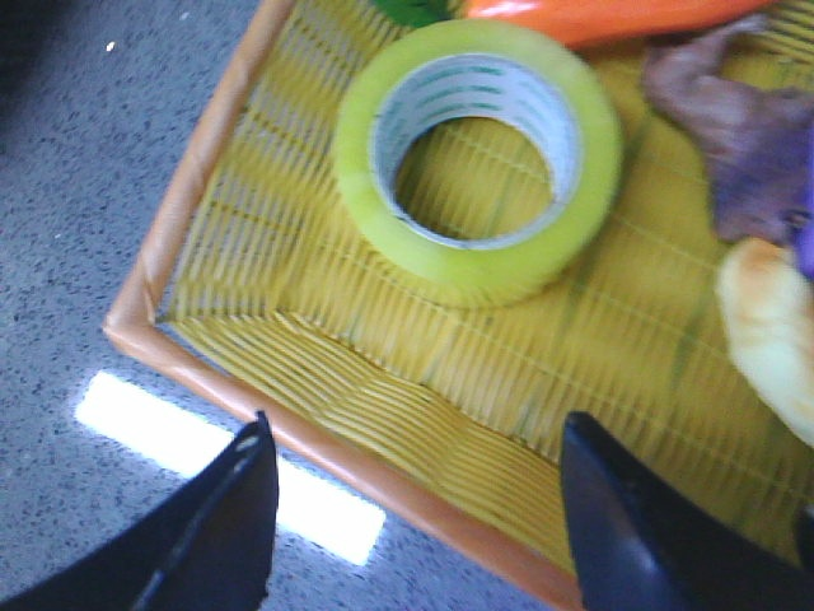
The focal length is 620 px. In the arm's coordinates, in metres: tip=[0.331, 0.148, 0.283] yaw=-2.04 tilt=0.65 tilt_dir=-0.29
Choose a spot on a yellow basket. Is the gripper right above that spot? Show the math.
Yellow basket: at (318, 382)
Where the gripper would land: (457, 464)
Offset right in the image: about -0.053 m
Offset up in the image: about 0.032 m
Image right, in the arm's axes = (cos(yaw), sin(yaw)) = (cos(-2.04), sin(-2.04)) = (-0.452, -0.892)
Image up, in the arm's axes = (-sin(yaw), cos(yaw)) = (0.892, -0.452)
Move = offset right * image right + offset up * image up = -0.053 * (-0.452, -0.892) + 0.032 * (0.892, -0.452) = (0.053, 0.033) m
Goal = tip + move = (0.331, 0.148) + (0.053, 0.033) = (0.384, 0.181) m
Distance to move = sqrt(0.053^2 + 0.033^2) = 0.062 m
Lined up (within 0.02 m)? 0.062 >= 0.02, so no
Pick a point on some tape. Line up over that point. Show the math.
Tape: at (478, 158)
Where the gripper would land: (457, 464)
Offset right in the image: about 0.015 m
Offset up in the image: about 0.141 m
Image right, in the arm's axes = (cos(yaw), sin(yaw)) = (cos(-2.04), sin(-2.04)) = (-0.452, -0.892)
Image up, in the arm's axes = (-sin(yaw), cos(yaw)) = (0.892, -0.452)
Move = offset right * image right + offset up * image up = 0.015 * (-0.452, -0.892) + 0.141 * (0.892, -0.452) = (0.119, -0.077) m
Goal = tip + move = (0.331, 0.148) + (0.119, -0.077) = (0.450, 0.071) m
Distance to move = sqrt(0.119^2 + (-0.077)^2) = 0.142 m
Lined up already (within 0.02 m)? 0.142 >= 0.02, so no
